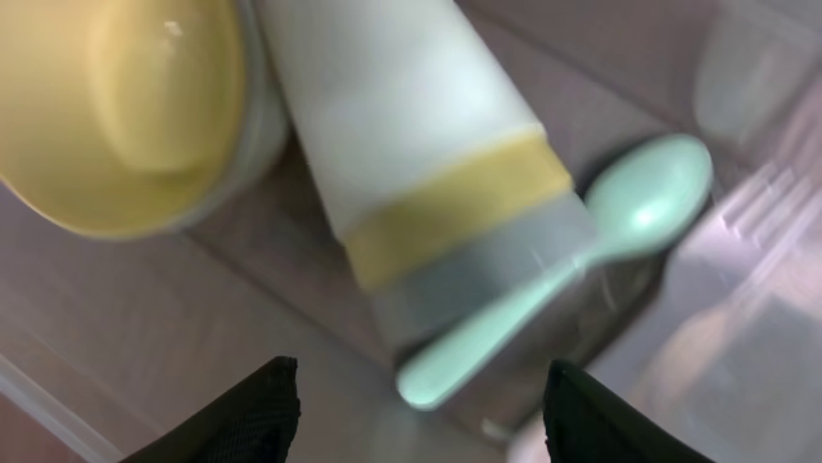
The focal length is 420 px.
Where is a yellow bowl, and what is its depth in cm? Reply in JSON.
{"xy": [123, 68], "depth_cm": 17.7}
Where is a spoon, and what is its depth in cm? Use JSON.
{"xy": [646, 197], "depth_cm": 15.6}
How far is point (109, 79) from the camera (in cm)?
17.4
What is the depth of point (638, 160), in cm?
15.6
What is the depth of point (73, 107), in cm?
16.5
